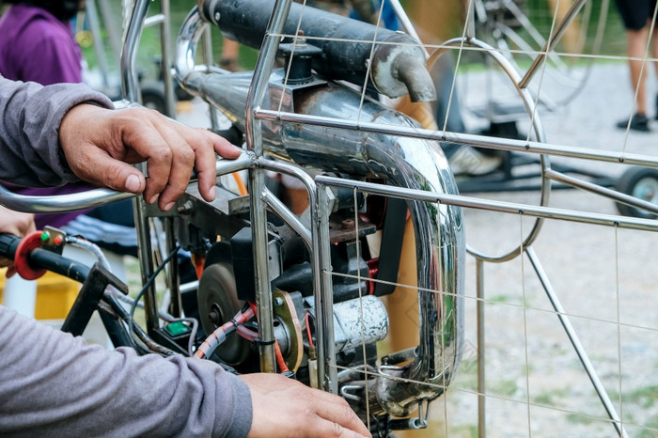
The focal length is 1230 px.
The estimated distance from the sneaker at 473,162 to pixel 0,131 is 3.20 metres.
Between pixel 427,27 and the sneaker at 473,162, the one that lies farther from the camera is the sneaker at 473,162.
From the lens, pixel 432,289 is about 1.91 metres away.
Between pixel 139,367 and pixel 0,131, the greater distance from the camera belongs to pixel 0,131.
From pixel 427,27 to pixel 139,367 it is 1.04 metres.
